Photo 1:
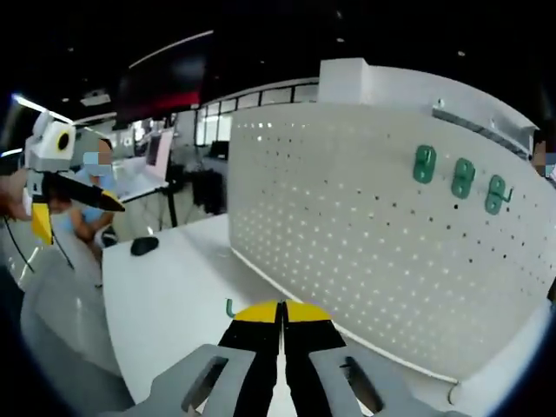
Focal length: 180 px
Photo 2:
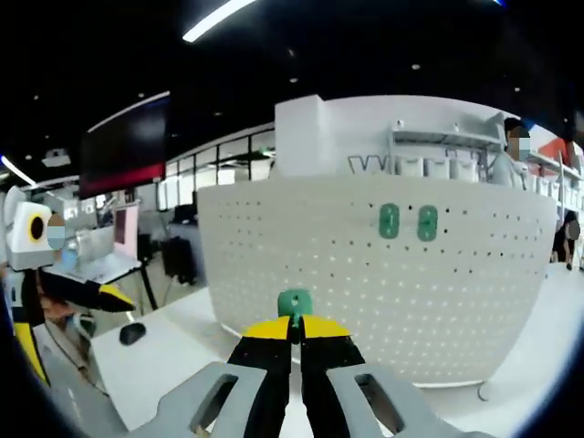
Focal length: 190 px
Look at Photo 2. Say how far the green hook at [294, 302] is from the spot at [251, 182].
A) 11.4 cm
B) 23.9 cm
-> B
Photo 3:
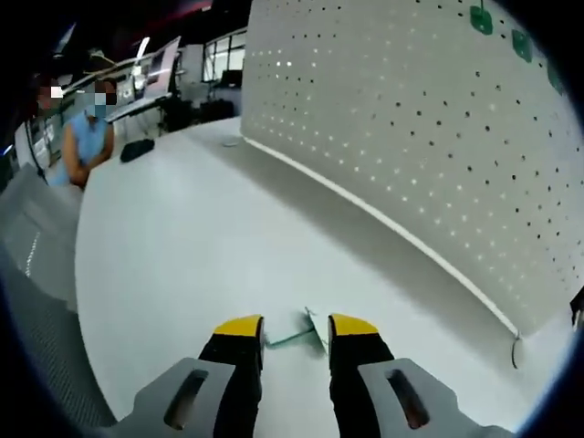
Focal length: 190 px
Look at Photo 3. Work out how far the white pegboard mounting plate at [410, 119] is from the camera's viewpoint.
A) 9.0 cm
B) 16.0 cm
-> B
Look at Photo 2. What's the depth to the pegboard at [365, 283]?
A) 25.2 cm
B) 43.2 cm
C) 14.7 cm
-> A
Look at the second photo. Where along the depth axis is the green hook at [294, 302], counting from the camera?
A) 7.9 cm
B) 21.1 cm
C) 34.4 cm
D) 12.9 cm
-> D
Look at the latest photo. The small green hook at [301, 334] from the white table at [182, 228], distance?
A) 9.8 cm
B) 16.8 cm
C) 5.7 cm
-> B
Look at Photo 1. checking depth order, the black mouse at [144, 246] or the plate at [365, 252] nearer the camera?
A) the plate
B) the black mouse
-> A
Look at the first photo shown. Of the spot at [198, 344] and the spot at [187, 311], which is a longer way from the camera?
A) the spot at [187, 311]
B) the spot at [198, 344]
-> A
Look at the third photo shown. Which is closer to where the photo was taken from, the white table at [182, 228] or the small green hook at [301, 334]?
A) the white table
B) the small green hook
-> B
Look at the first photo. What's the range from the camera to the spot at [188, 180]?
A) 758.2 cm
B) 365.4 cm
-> B
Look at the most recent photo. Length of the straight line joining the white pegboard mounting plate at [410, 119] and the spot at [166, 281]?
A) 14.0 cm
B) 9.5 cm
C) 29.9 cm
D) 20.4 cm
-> C
